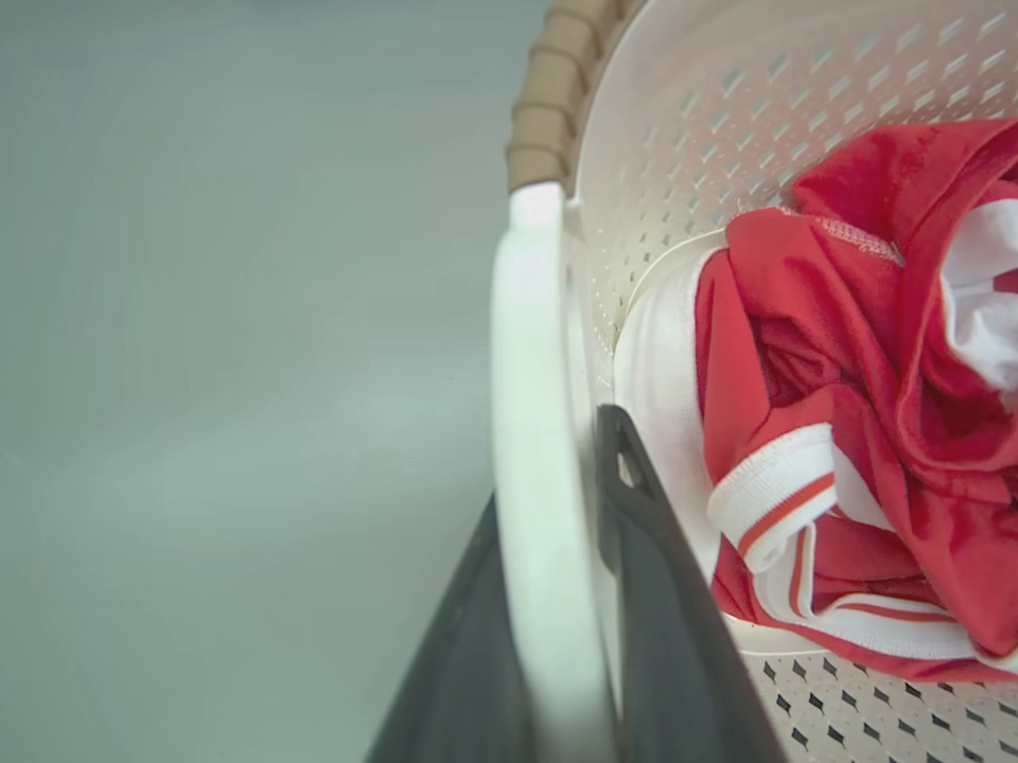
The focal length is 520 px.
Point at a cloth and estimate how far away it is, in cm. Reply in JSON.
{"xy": [942, 430], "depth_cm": 15.2}
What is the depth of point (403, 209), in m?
0.349
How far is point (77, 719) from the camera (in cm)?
28.6
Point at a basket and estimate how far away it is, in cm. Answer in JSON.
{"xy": [692, 96], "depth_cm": 14.5}
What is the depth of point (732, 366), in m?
0.149
